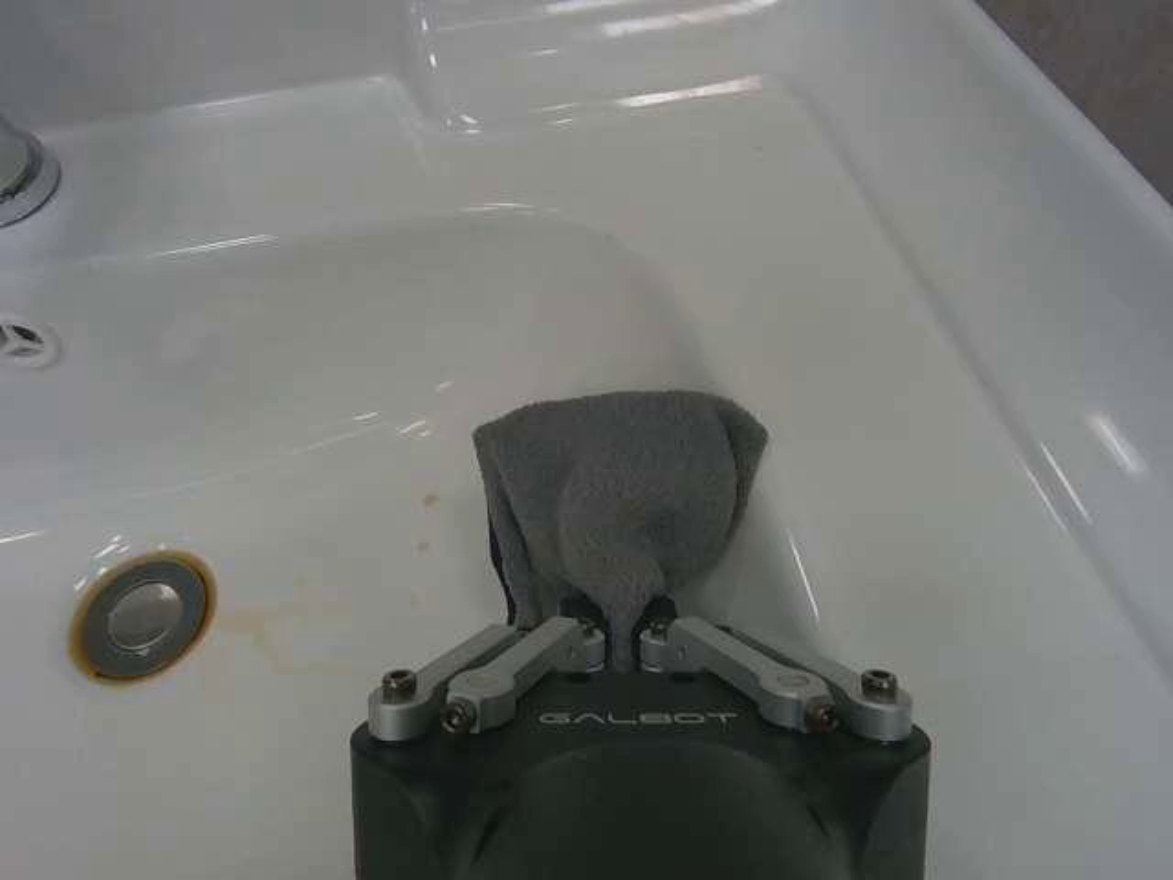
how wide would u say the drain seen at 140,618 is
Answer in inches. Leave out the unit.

2.7

